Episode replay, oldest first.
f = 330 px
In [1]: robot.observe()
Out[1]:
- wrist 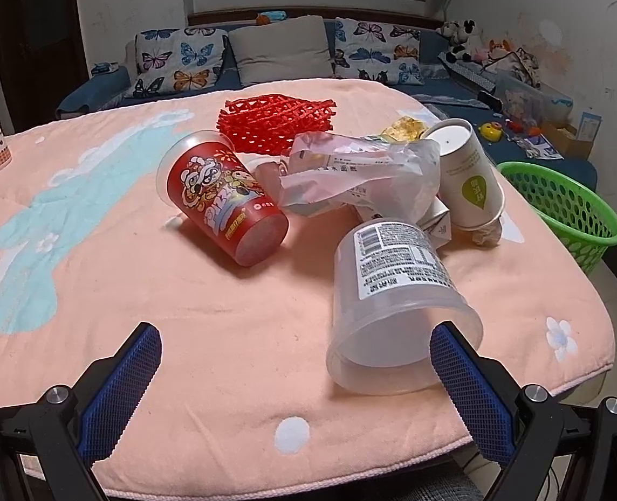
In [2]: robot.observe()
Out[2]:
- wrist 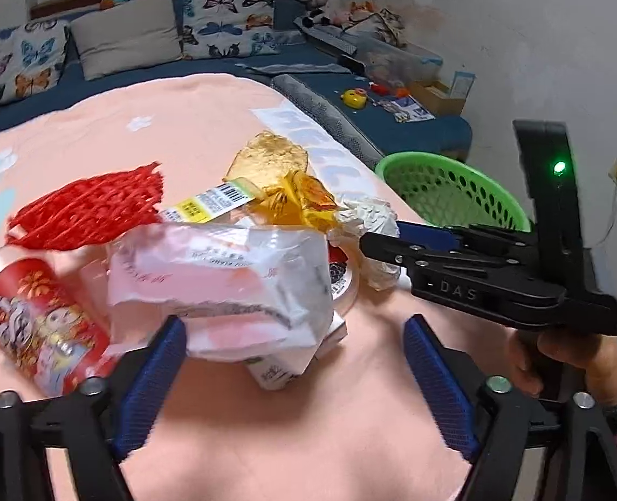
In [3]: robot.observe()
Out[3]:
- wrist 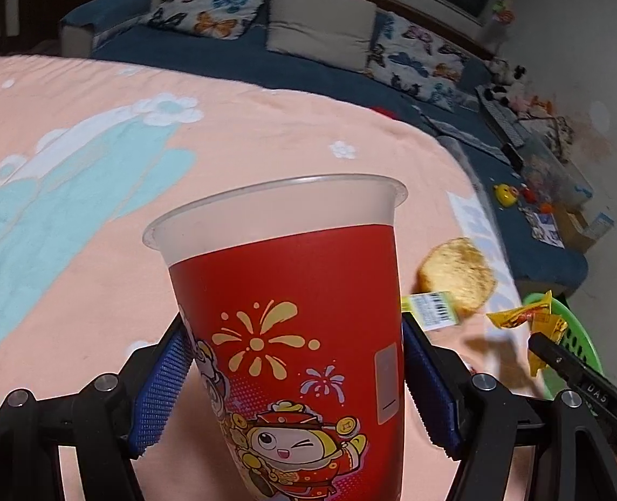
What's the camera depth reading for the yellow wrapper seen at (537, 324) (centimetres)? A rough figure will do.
Looks like 27 centimeters.

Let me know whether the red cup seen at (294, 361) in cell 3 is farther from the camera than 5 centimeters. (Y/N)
Y

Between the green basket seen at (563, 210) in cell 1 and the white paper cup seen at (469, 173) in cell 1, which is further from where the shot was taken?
The green basket lies farther out.

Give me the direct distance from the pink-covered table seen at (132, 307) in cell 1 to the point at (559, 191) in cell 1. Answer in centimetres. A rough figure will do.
approx 73 centimeters

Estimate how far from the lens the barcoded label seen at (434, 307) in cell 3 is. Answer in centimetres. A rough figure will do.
Approximately 26 centimeters.

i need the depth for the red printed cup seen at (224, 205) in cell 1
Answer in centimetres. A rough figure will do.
Looks like 26 centimeters.

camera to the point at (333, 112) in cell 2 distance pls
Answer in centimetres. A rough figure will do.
About 129 centimeters.

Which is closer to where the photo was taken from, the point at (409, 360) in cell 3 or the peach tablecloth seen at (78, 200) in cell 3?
The point at (409, 360) in cell 3 is closest.

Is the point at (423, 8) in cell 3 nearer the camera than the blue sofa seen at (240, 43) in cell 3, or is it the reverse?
It's the blue sofa seen at (240, 43) in cell 3.

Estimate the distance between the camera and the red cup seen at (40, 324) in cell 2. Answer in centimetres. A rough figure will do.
It's 15 centimeters away.

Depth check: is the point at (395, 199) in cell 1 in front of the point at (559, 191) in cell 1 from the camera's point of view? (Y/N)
Y

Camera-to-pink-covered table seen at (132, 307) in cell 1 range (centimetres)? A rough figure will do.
About 25 centimeters from the camera.

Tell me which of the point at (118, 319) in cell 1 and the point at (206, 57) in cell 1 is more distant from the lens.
The point at (206, 57) in cell 1 is the more distant one.

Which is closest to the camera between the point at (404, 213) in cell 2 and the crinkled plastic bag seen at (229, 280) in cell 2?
Should be the crinkled plastic bag seen at (229, 280) in cell 2.

